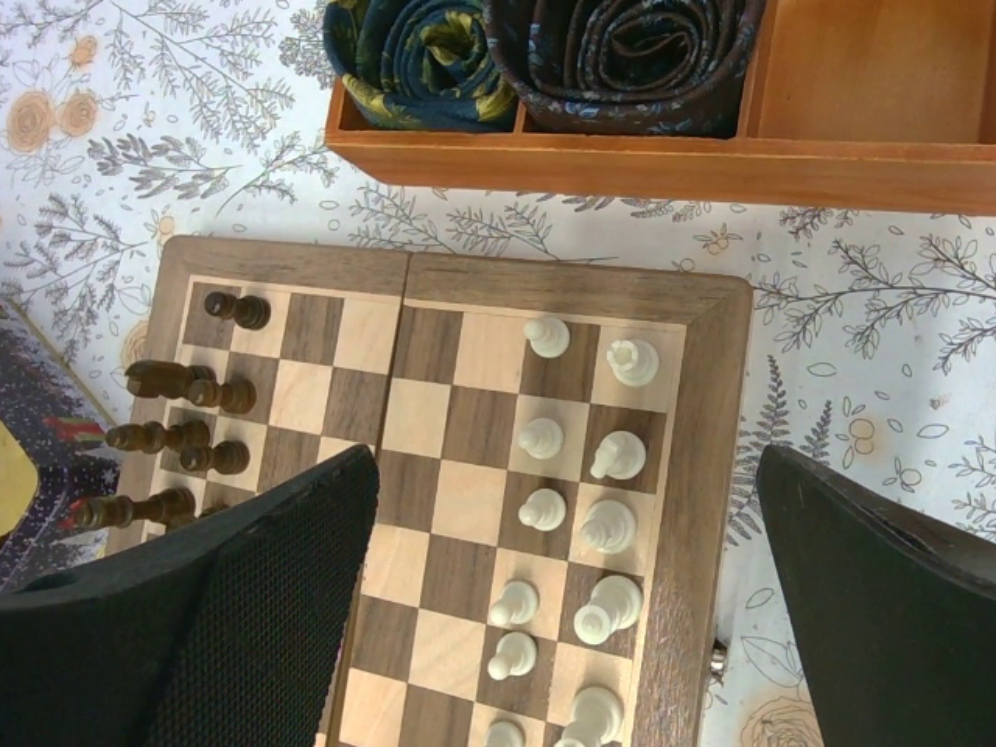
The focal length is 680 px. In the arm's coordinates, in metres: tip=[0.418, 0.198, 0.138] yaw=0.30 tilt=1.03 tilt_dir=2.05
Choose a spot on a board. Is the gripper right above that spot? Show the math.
Board: pixel (441, 382)
Spot straight below the gripper: (658, 464)
Error right in the image ≈ -0.090 m
Error up in the image ≈ 0.035 m
Image right, in the arm's axes = (cos(yaw), sin(yaw)) = (cos(0.30), sin(0.30)) = (0.955, 0.296)
Image up, in the arm's axes = (-sin(yaw), cos(yaw)) = (-0.296, 0.955)
Move = error right × image right + error up × image up = -0.090 × (0.955, 0.296) + 0.035 × (-0.296, 0.955) = (-0.096, 0.007) m
Target = tip + move = (0.418, 0.198) + (-0.096, 0.007) = (0.322, 0.205) m
Distance to move = √((-0.096)² + 0.007²) = 0.096 m
Lined up (within 0.02 m)? 0.096 ≥ 0.02, so no
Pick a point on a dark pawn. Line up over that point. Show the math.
Dark pawn: pixel (248, 310)
Spot straight below the gripper: (658, 464)
Error right in the image ≈ -0.183 m
Error up in the image ≈ 0.071 m
Image right, in the arm's axes = (cos(yaw), sin(yaw)) = (cos(0.30), sin(0.30)) = (0.955, 0.296)
Image up, in the arm's axes = (-sin(yaw), cos(yaw)) = (-0.296, 0.955)
Move = error right × image right + error up × image up = -0.183 × (0.955, 0.296) + 0.071 × (-0.296, 0.955) = (-0.196, 0.014) m
Target = tip + move = (0.418, 0.198) + (-0.196, 0.014) = (0.222, 0.212) m
Distance to move = √((-0.196)² + 0.014²) = 0.196 m
Lined up before moving (within 0.02 m)? 0.196 ≥ 0.02, so no
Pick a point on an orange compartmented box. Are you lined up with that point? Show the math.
Orange compartmented box: pixel (990, 108)
Spot straight below the gripper: (658, 464)
Error right in the image ≈ 0.123 m
Error up in the image ≈ 0.126 m
Image right, in the arm's axes = (cos(yaw), sin(yaw)) = (cos(0.30), sin(0.30)) = (0.955, 0.296)
Image up, in the arm's axes = (-sin(yaw), cos(yaw)) = (-0.296, 0.955)
Move = error right × image right + error up × image up = 0.123 × (0.955, 0.296) + 0.126 × (-0.296, 0.955) = (0.080, 0.157) m
Target = tip + move = (0.418, 0.198) + (0.080, 0.157) = (0.498, 0.355) m
Distance to move = √(0.080² + 0.157²) = 0.176 m
Lined up (within 0.02 m)? 0.176 ≥ 0.02, so no
